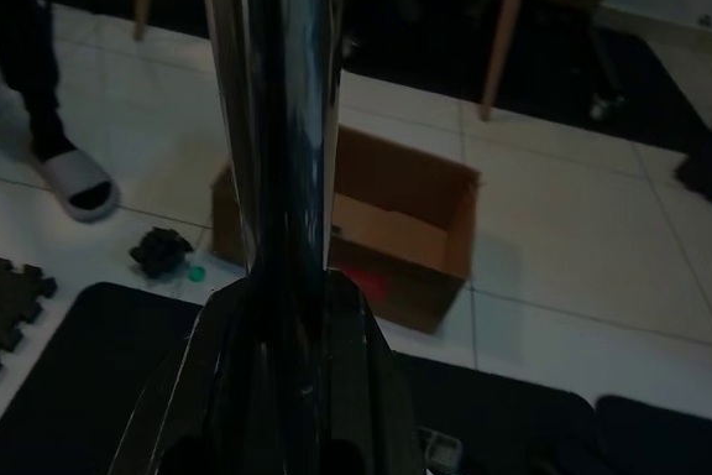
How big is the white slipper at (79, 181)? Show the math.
Physical size: about 13.9 cm
Endpoints: (61, 154), (103, 217)
Size in the image = sqrt((103 - 61)^2 + (217 - 154)^2) = 76 px
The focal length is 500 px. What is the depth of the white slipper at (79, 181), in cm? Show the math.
Distance from the camera = focal length * physical size / size in the image = 500 * 13.9 / 76 = 91.4 cm
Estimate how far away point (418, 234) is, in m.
1.000
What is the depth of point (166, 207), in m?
0.950
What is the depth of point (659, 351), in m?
0.914
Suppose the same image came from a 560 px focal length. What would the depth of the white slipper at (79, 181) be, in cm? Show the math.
Distance from the camera = focal length * physical size / size in the image = 560 * 13.9 / 76 = 102.4 cm
